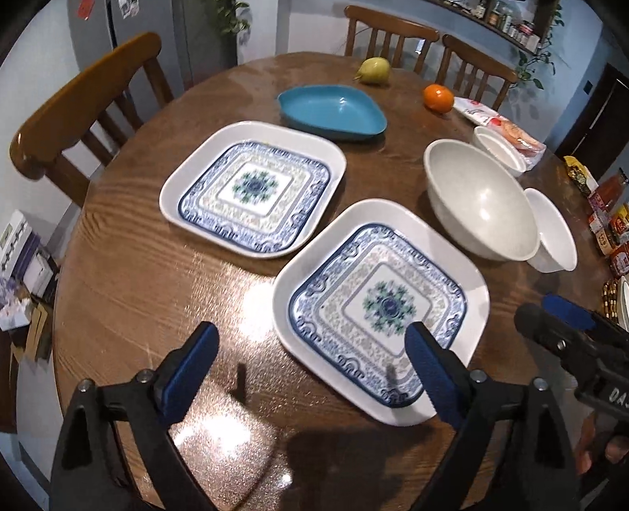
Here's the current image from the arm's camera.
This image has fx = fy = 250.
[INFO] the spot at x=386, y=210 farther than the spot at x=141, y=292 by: 4.3 cm
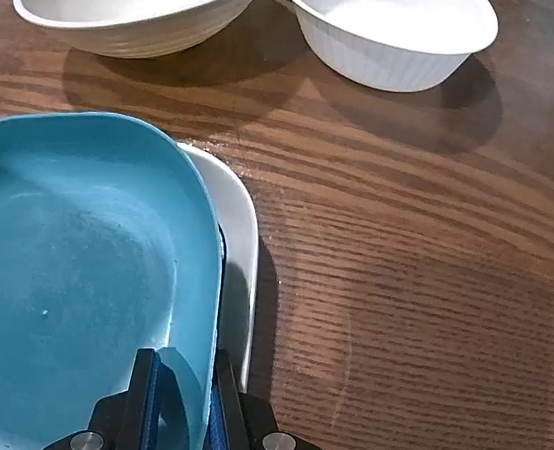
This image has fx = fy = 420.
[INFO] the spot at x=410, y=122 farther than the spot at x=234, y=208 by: 6.0 cm
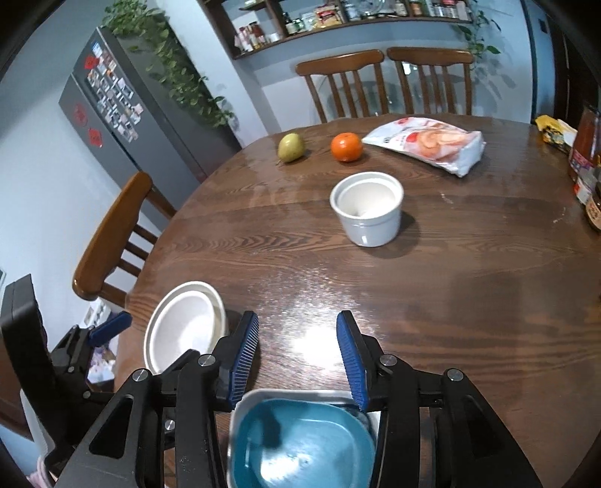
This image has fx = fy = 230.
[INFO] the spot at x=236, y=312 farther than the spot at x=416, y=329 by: 9.1 cm
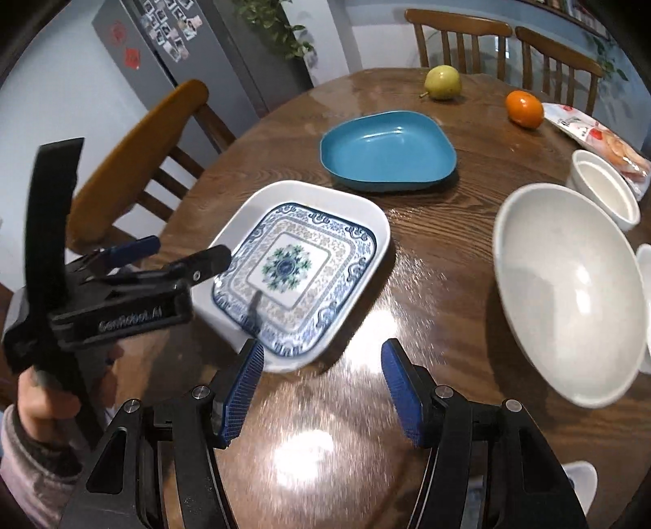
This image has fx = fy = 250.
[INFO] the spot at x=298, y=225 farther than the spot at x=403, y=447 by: 9.7 cm
